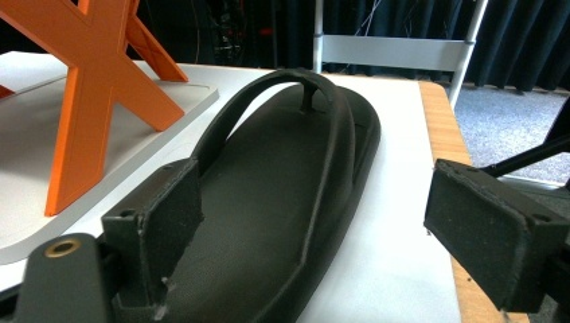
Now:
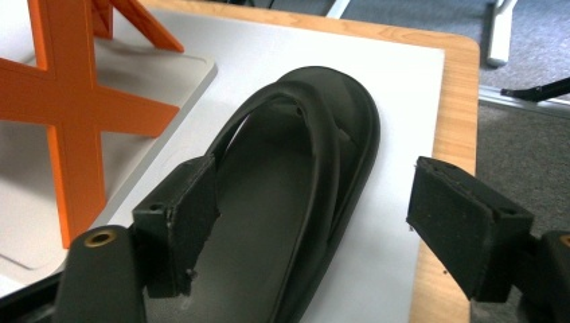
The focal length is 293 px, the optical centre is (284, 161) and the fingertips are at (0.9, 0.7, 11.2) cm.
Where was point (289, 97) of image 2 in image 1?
[298, 77]
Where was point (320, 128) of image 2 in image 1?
[336, 95]
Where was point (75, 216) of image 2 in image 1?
[68, 184]
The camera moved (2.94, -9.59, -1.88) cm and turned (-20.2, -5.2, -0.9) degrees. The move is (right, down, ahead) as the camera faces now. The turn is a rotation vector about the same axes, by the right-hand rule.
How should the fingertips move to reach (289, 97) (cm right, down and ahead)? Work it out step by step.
Same point in image 1: (298, 77)
Lens distortion: small
Corrected for the turn = (298, 77) rotated by (20.2, 5.2, 0.9) degrees = (333, -55)
Parallax in y = -55 - 97 = -152 px
Pixels from centre = -55 - 161 = -216 px
Depth = (focal length · move down - pixels from centre · move ahead) / parallax = (293 · (-9.59) - (-216) · (-1.88)) / (-152) = (-2809.87 - 406.08) / (-152) = -3215.95 / (-152) = 21.2 cm
Right of the camera = (x - centre x) · depth / focal length = (289 - 284) · 21.2 / 293 = 0.4 cm
Down from the camera = (y - centre y) · depth / focal length = (97 - 161) · 21.2 / 293 = -4.6 cm
Offset = (right, down, depth) - fingertips = (0.4, -4.6, 21.2) - (0.9, 0.7, 11.2) = (-0.5, -5.3, 10.0) cm
If I closed now, would that point be between the fingertips? no
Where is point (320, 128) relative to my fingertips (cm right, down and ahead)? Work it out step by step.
Same point in image 1: (336, 95)
Lens distortion: small
Corrected for the turn = (336, 95) rotated by (20.2, 5.2, 0.9) degrees = (377, -31)
Parallax in y = -31 - 128 = -159 px
Pixels from centre = -31 - 161 = -192 px
Depth = (focal length · move down - pixels from centre · move ahead) / parallax = (293 · (-9.59) - (-192) · (-1.88)) / (-159) = (-2809.87 - 360.96) / (-159) = -3170.83 / (-159) = 19.9 cm
Right of the camera = (x - centre x) · depth / focal length = (320 - 284) · 19.9 / 293 = 2.4 cm
Down from the camera = (y - centre y) · depth / focal length = (128 - 161) · 19.9 / 293 = -2.2 cm
Offset = (right, down, depth) - fingertips = (2.4, -2.2, 19.9) - (0.9, 0.7, 11.2) = (1.5, -2.9, 8.7) cm
If I closed now, would that point be between the fingertips? no
